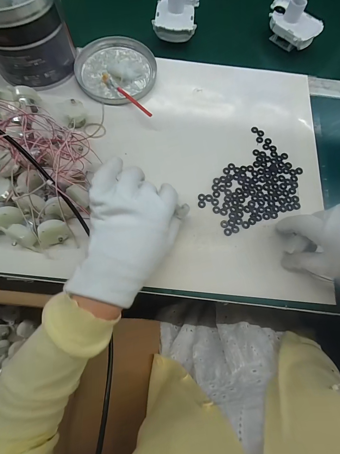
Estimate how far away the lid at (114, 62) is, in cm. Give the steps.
Endpoints: (73, 70), (157, 70)
True size ≈ 13.9 cm
Size in the image = 157 − 73 = 84 px
Focal length ≈ 220 px
Depth = focal length × true size ÷ size in the image = 220 × 13.9 ÷ 84 = 36.4 cm
